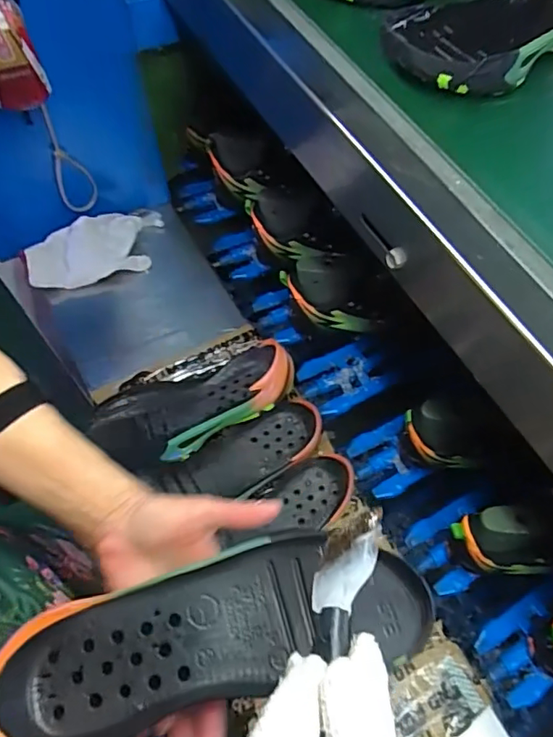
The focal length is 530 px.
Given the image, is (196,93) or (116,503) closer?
(116,503)

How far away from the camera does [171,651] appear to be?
33.6cm

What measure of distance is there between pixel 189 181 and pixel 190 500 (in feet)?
2.37

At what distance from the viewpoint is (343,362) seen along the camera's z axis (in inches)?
31.44

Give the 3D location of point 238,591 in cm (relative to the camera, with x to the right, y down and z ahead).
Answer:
(-2.5, 14.9, 35.4)

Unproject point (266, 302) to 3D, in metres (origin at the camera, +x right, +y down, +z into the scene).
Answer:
(-0.014, -0.102, 0.847)

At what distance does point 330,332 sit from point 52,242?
1.415 ft

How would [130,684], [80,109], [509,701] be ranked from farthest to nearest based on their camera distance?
[80,109]
[509,701]
[130,684]

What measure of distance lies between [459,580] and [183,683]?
429mm

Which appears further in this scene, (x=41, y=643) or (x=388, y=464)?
(x=388, y=464)

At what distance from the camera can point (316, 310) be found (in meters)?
0.76

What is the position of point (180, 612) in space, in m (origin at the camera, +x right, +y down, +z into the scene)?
(-0.061, 0.158, 0.346)

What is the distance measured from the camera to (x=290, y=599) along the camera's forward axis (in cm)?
35.4

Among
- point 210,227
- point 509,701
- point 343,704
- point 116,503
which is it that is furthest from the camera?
point 210,227

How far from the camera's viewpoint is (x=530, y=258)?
0.36 m

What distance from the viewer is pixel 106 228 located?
0.83 meters

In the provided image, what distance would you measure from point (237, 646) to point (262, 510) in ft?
0.28

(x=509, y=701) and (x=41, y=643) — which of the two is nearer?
(x=41, y=643)

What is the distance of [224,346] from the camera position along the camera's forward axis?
0.77 m

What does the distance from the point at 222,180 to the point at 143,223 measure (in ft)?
0.48

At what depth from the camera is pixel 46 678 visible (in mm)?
331

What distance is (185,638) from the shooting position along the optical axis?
0.34 m

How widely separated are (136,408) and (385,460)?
0.33m
